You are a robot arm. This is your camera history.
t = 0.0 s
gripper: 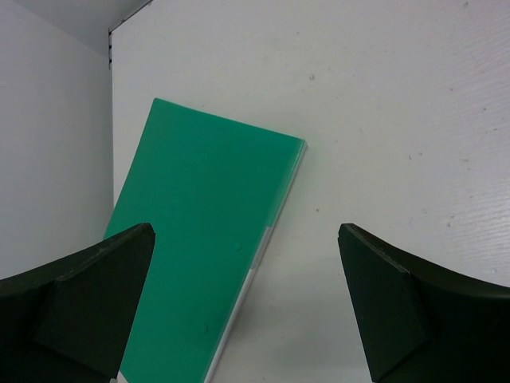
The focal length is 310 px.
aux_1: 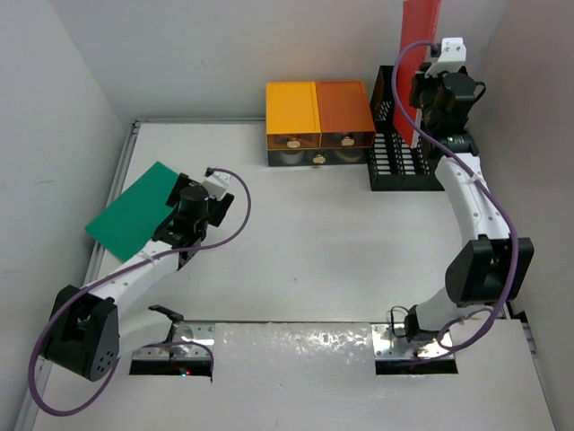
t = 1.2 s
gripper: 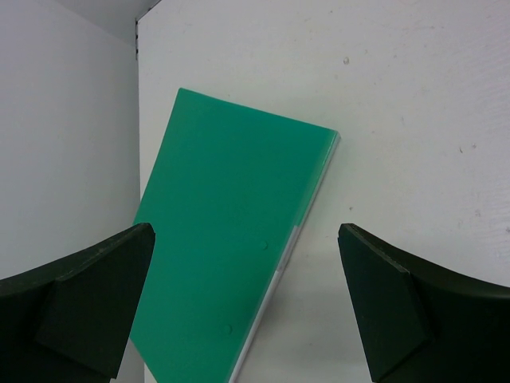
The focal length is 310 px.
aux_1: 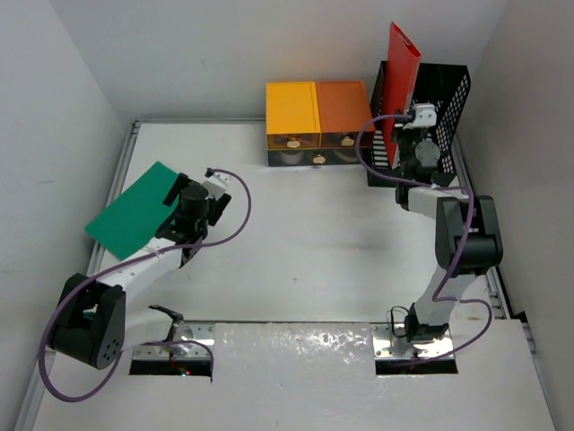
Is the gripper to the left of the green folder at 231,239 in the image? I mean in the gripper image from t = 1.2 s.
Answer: No.
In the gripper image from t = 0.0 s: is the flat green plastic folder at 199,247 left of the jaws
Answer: Yes.
